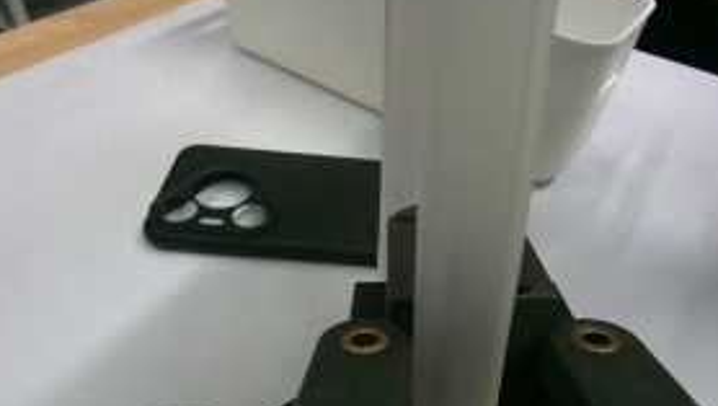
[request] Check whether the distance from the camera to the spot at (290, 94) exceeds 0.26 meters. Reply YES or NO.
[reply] YES
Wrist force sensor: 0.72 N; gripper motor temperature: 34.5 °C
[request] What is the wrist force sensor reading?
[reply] 0.72 N
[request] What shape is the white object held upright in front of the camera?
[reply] It is a long, straight, narrow bar.
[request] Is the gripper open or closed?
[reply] Closed around a white object
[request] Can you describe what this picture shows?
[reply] A dark gripper with brass-ringed holes is at a pale white bar, with a black phone case and white containers on a white surface behind it.
